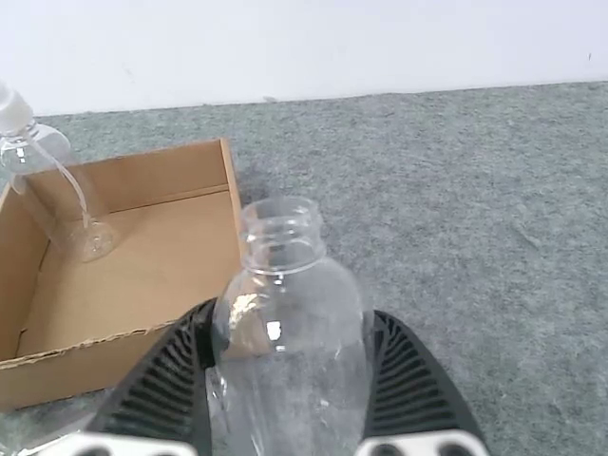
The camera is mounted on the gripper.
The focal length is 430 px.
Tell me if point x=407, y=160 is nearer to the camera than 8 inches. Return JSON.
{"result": false}
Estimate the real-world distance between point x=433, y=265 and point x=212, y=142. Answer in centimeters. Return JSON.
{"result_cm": 18.6}
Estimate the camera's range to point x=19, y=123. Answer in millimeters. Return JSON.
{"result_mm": 241}
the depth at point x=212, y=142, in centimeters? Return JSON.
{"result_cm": 32.4}
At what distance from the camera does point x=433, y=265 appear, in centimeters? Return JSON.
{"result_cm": 29.6}
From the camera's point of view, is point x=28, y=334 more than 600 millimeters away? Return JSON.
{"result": false}
